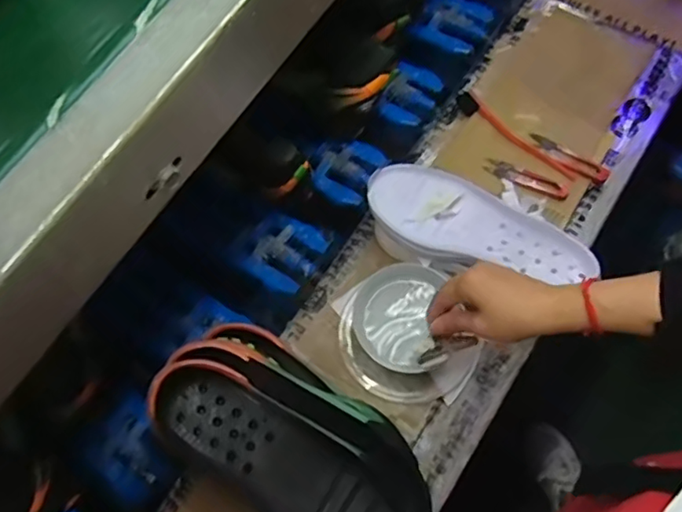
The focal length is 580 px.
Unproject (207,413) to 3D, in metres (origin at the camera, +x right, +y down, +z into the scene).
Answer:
(-0.123, 0.144, 0.531)

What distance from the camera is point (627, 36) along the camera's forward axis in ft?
2.461

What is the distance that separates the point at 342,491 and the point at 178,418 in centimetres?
16.1

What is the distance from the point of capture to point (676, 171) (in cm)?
93.5

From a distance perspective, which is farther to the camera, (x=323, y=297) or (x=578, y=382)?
(x=578, y=382)

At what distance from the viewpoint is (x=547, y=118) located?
0.708m

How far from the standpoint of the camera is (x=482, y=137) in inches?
27.69

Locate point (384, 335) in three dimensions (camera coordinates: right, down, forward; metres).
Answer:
(0.046, 0.084, 0.609)

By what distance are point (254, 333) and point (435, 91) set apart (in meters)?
0.419

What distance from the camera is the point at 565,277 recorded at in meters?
0.595

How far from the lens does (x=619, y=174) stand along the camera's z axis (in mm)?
681

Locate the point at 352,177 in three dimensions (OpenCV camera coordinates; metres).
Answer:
(0.015, -0.100, 0.740)

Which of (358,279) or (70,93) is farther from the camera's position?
(358,279)

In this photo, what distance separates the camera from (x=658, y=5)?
770 millimetres

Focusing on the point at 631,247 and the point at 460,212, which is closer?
the point at 460,212

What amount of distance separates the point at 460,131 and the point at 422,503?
425mm

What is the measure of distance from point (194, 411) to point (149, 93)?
1.028ft

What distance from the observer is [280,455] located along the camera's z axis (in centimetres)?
52.6

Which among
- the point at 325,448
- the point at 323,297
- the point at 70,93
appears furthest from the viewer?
the point at 323,297

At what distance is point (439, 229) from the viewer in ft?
2.033

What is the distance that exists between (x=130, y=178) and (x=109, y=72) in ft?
0.200

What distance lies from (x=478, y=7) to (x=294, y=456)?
667 mm

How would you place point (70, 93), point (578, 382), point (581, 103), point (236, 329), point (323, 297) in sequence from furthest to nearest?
point (578, 382) > point (581, 103) > point (323, 297) > point (236, 329) > point (70, 93)
